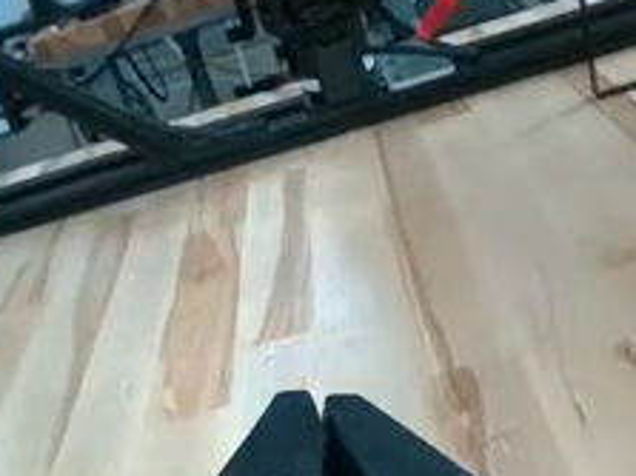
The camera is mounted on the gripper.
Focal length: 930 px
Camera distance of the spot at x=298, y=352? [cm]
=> 45.9cm
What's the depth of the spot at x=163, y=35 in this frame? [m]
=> 1.694m
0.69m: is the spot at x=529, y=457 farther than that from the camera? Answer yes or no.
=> no
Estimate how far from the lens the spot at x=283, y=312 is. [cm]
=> 50.0cm
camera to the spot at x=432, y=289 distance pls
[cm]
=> 47.4cm
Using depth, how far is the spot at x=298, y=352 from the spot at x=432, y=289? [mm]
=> 75mm
